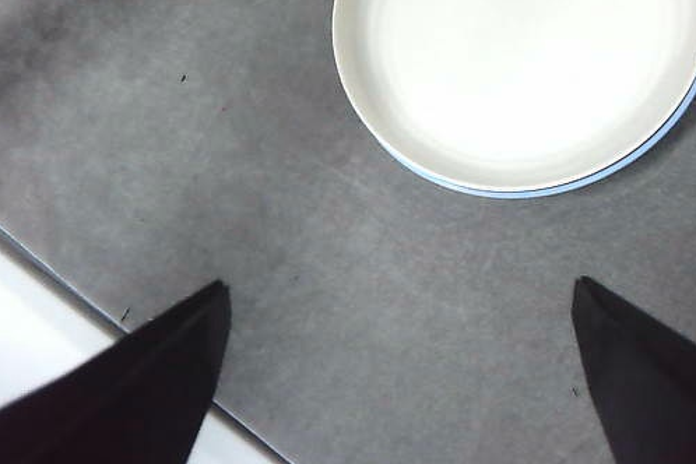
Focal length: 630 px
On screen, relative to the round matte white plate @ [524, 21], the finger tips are lower.
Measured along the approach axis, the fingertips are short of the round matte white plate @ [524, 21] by 10.4 inches.
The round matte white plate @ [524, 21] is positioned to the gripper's right.
